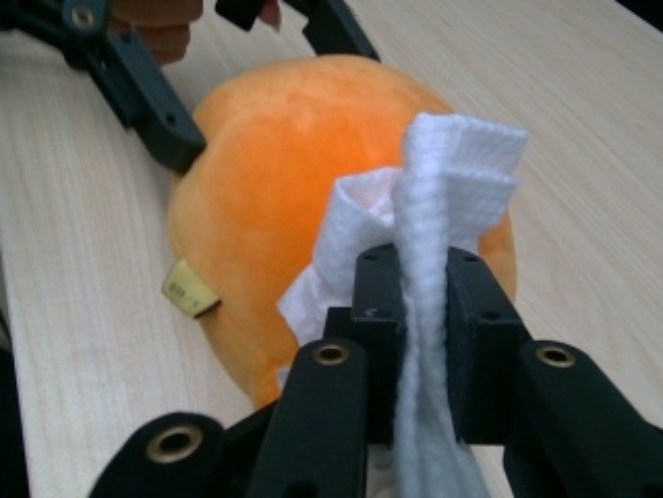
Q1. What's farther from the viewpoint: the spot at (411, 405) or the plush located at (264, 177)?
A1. the plush located at (264, 177)

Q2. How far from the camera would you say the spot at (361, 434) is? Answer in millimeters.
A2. approximately 53 millimeters

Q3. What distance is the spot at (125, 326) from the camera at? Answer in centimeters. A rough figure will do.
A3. approximately 19 centimeters

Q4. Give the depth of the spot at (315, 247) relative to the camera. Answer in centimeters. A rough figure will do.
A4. approximately 11 centimeters

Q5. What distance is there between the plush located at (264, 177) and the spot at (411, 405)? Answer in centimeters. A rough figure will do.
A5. approximately 7 centimeters

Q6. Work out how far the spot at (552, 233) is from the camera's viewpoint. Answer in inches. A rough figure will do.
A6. approximately 10 inches

